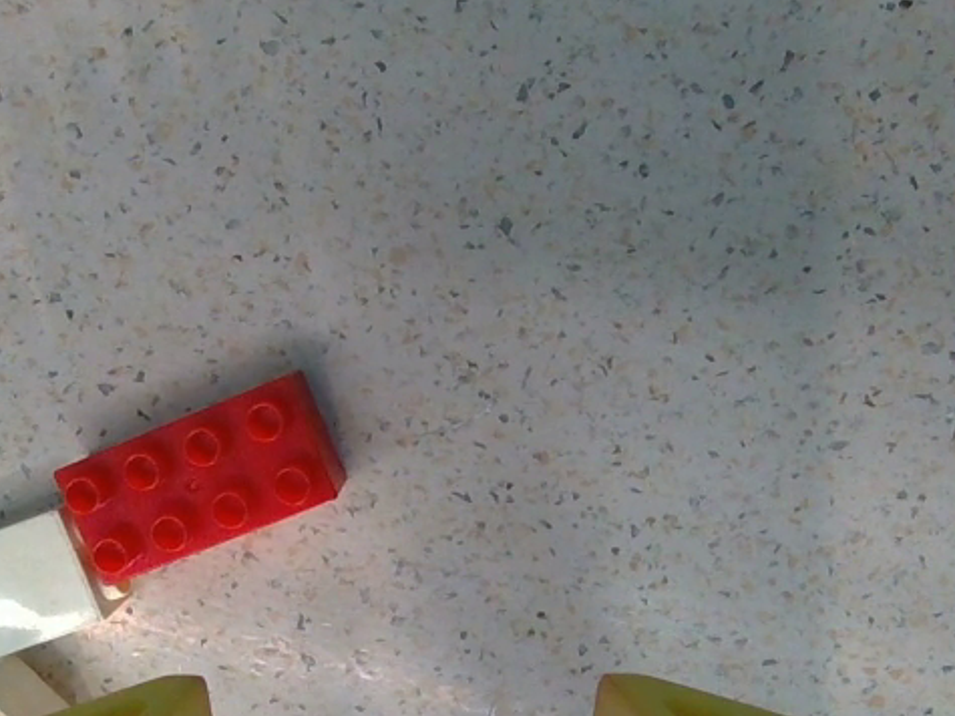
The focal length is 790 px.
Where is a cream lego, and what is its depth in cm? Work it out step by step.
Location: (13, 584)
Edge pixels: (7, 528), (51, 640)
Apparent size = √((51 - 7)² + (640 - 528)²) = 120 px
Physical size ≈ 3.1 cm
Depth = focal length · physical size / apparent size = 790 · 3.1 / 120 = 20.4 cm
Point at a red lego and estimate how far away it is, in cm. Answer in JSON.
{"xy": [202, 475], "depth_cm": 18.8}
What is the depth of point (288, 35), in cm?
18.9
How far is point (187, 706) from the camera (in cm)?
8.3
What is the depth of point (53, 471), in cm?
21.1
